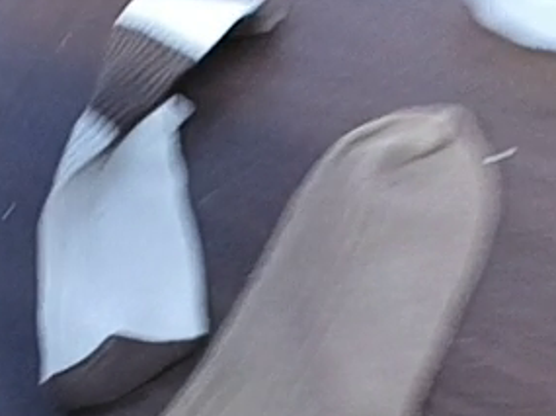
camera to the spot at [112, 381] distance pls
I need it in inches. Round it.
Around 10in.
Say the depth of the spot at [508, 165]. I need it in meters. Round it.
Around 0.27m.
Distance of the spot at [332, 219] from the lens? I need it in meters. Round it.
Around 0.27m.
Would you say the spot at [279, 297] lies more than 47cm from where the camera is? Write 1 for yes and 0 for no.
0
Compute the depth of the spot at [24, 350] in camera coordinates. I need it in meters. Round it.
Around 0.28m.
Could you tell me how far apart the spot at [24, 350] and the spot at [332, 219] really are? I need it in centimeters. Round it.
Around 15cm.
